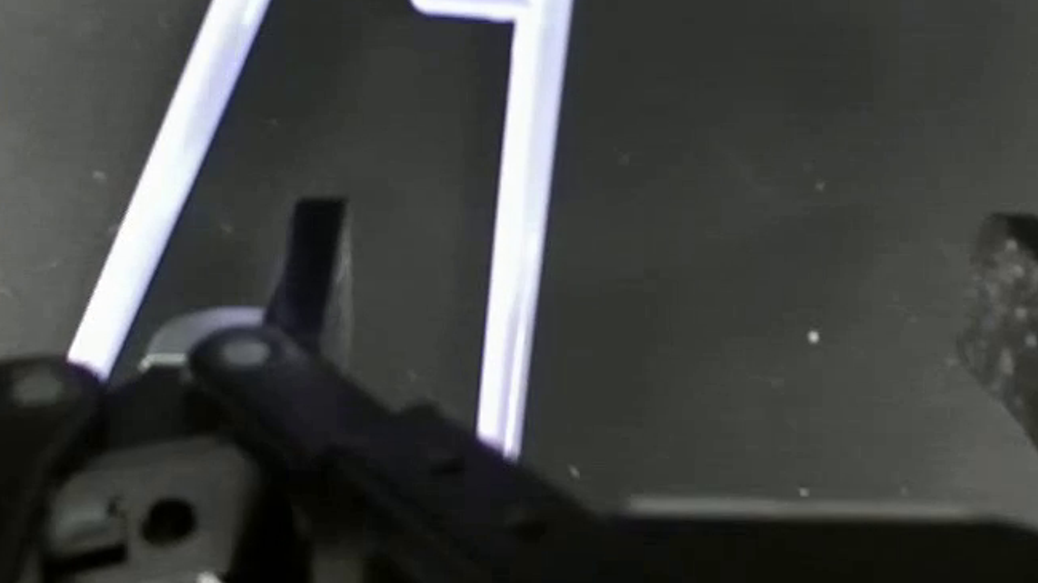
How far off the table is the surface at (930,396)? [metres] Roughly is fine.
0.00
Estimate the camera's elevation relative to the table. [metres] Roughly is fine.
0.16
